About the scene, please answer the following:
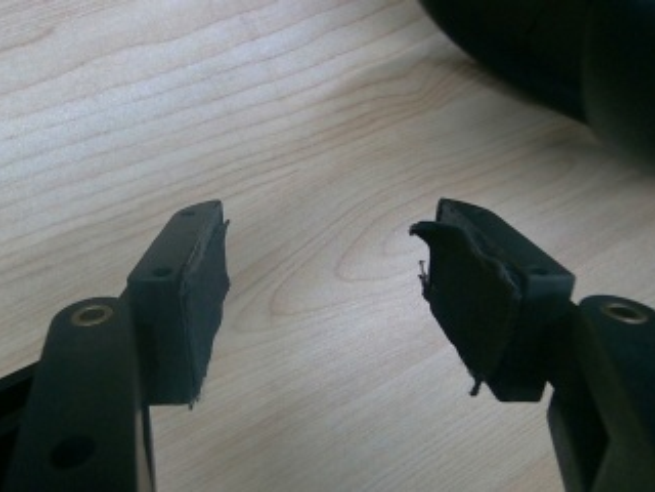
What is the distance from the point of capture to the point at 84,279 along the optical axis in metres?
0.154

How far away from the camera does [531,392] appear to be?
0.086 m

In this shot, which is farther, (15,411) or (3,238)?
(3,238)

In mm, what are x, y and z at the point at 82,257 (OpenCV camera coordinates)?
(-88, 4, 154)

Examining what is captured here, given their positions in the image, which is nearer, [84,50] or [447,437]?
[84,50]

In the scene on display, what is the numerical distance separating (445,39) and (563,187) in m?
0.087

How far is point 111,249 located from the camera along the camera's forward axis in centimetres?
15.7

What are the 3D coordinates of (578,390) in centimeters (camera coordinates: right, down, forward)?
(4.0, 2.3, 7.3)

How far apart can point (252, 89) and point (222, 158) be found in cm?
3.2

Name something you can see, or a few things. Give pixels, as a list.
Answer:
- sandal [600, 62]

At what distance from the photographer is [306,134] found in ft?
0.594

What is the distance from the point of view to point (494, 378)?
0.086 meters

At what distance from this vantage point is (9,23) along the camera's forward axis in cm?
15.5

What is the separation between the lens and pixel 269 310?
17.0 centimetres

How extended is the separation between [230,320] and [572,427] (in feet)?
0.393

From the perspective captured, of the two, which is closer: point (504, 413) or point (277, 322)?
point (277, 322)

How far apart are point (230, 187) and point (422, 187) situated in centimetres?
8.1

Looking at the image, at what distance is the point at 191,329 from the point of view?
0.079 m
